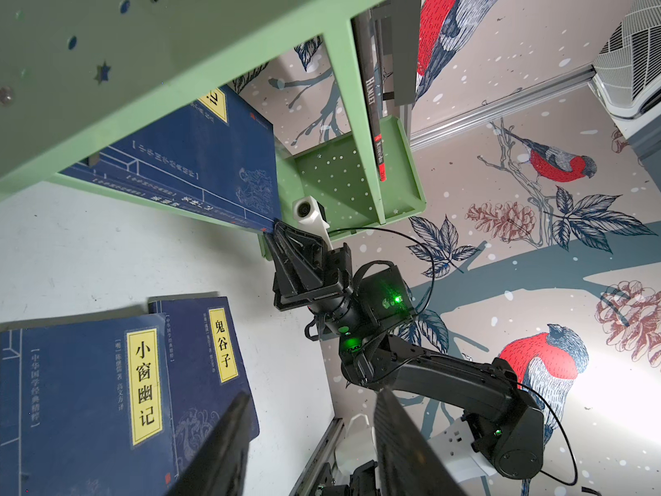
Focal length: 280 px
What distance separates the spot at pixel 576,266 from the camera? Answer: Approximately 0.764 meters.
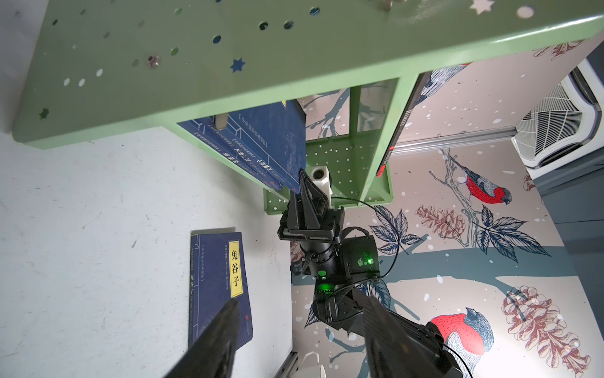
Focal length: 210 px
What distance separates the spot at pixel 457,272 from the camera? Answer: Approximately 0.751 meters.
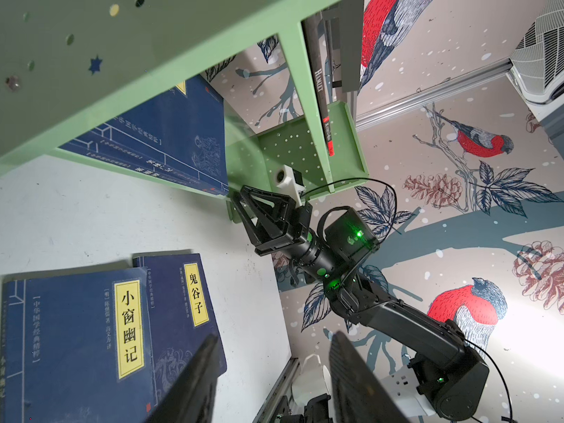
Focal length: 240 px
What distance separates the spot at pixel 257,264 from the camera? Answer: Approximately 0.730 meters.
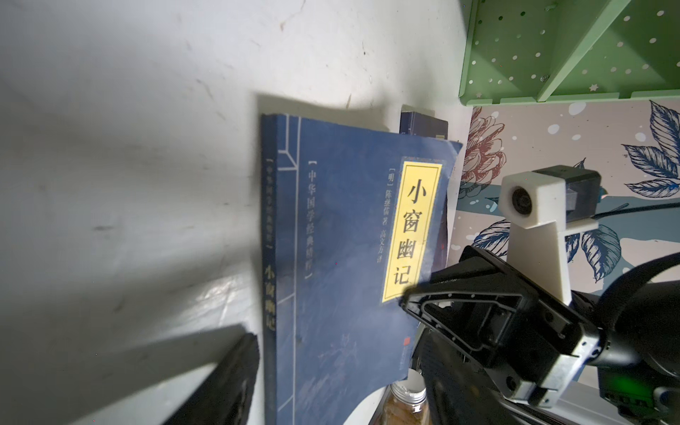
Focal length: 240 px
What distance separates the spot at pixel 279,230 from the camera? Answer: Approximately 0.088 meters.
